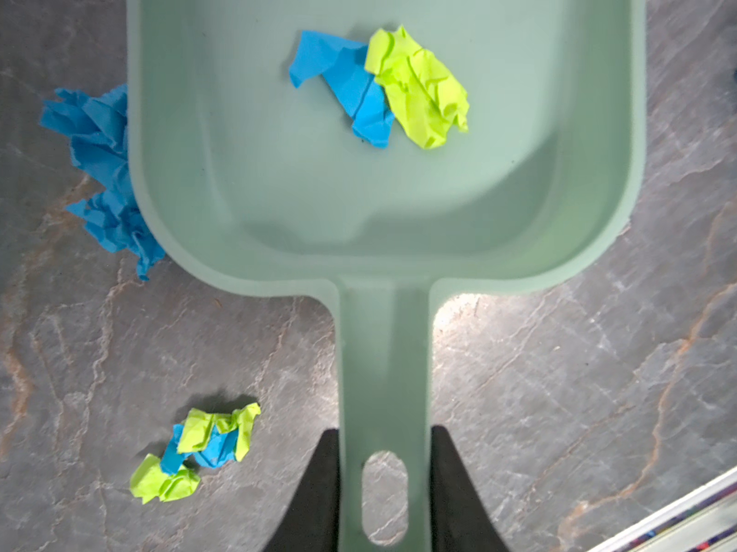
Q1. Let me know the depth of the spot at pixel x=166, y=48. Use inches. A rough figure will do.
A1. The spot at pixel x=166, y=48 sits about 4 inches away.

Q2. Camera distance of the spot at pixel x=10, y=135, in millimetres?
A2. About 118 millimetres.

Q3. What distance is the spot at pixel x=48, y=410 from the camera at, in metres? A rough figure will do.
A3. The depth is 0.15 metres.

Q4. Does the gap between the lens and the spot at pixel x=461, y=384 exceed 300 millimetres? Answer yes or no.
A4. No.

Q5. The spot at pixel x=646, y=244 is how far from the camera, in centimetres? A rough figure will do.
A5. I'd say 13 centimetres.

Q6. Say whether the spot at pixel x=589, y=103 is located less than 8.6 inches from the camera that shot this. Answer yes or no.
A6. Yes.

